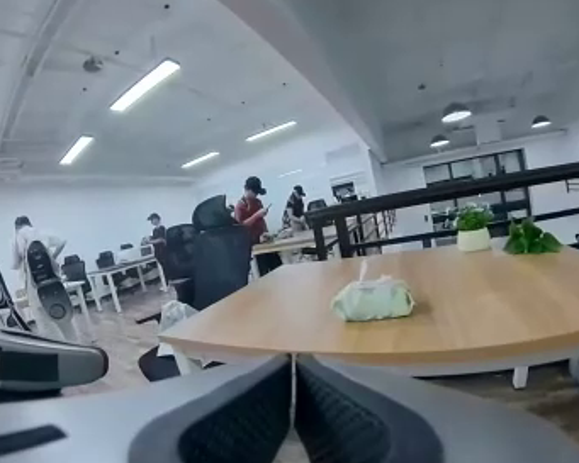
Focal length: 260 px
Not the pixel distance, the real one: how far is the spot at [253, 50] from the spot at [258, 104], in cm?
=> 177.6 cm
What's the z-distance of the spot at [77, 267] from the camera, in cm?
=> 436.9 cm
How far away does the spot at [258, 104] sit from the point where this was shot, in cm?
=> 521.4 cm
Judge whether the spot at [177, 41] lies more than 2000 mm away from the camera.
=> yes
